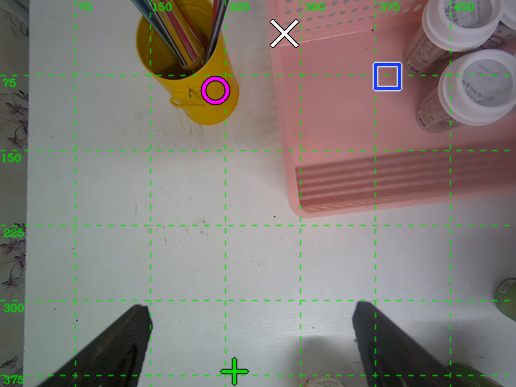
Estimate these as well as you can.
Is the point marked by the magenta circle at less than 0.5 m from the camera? Yes
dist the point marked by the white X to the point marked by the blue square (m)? 0.156
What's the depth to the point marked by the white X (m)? 0.306
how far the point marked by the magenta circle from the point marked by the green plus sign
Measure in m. 0.344
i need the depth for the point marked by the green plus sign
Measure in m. 0.298
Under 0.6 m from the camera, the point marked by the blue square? Yes
